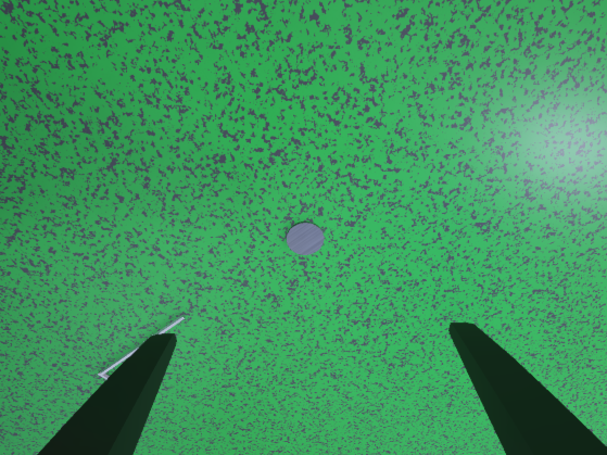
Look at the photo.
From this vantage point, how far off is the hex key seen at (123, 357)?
22.0 centimetres

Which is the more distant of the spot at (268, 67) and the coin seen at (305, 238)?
The coin seen at (305, 238)

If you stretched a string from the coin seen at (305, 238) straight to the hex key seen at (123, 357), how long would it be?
14.7 centimetres

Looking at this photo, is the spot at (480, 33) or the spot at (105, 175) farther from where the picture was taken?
The spot at (105, 175)

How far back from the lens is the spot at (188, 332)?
21.5 centimetres

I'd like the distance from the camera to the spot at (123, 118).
15.2 centimetres

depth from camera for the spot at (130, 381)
9.7 centimetres

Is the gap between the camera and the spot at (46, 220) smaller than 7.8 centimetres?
No

